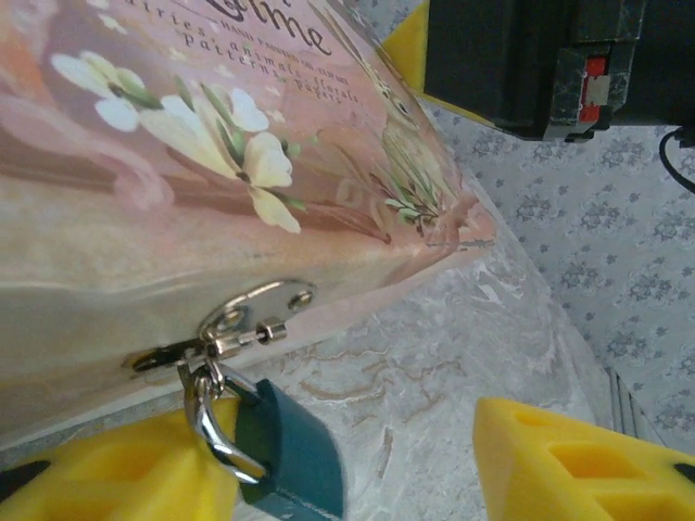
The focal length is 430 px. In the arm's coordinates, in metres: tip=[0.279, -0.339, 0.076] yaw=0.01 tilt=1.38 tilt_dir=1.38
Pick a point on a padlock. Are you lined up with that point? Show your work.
Padlock: pixel (291, 456)
Where the gripper would land if lowered straight down: (213, 492)
Error right in the image: about -0.017 m, ignoring height (the point only appears right of the landing spot because of the viewpoint)
Error up in the image: about -0.014 m, ignoring height (the point only appears above the landing spot because of the viewpoint)
Image right, in the arm's axes = (cos(yaw), sin(yaw)) = (cos(0.01), sin(0.01)) = (1.000, 0.010)
Image up, in the arm's axes = (-sin(yaw), cos(yaw)) = (-0.010, 1.000)
Move = error right * image right + error up * image up = -0.017 * (1.000, 0.010) + (-0.014) * (-0.010, 1.000) = (-0.017, -0.014) m
New position = tip + move = (0.279, -0.339) + (-0.017, -0.014) = (0.262, -0.353) m
Distance to move = sqrt((-0.017)^2 + (-0.014)^2) = 0.022 m
Lined up (within 0.02 m)? 0.022 >= 0.02, so no
